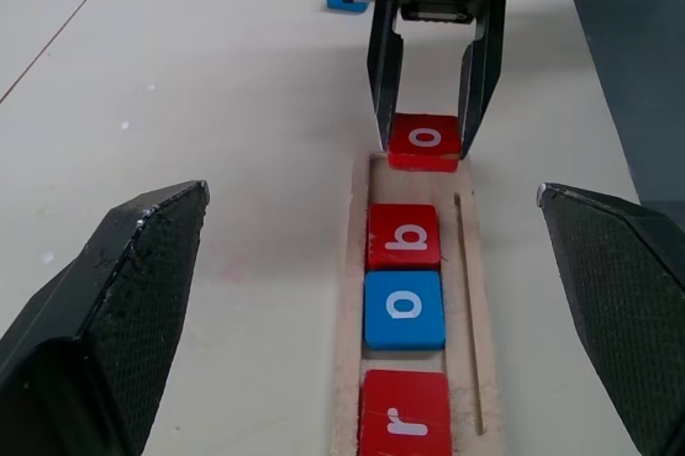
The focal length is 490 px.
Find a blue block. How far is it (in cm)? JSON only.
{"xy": [405, 314], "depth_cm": 18.9}
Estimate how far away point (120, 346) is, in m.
0.064
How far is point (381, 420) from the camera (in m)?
0.164
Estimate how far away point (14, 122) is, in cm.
28.0
